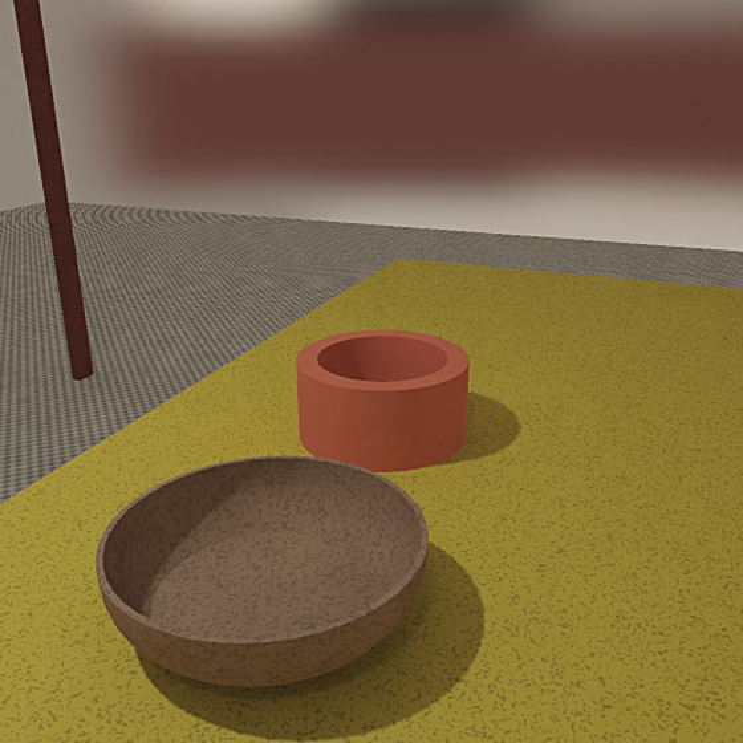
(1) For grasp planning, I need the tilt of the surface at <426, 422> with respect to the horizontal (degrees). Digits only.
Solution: 90
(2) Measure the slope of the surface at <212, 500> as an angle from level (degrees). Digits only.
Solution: 69
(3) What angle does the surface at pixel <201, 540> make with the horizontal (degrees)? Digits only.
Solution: 41
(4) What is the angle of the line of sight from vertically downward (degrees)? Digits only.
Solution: 68
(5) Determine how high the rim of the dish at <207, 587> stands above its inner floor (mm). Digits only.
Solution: 30
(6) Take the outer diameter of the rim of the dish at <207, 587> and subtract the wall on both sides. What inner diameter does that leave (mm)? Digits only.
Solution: 122
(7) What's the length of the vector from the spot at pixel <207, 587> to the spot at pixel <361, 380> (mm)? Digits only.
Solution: 203
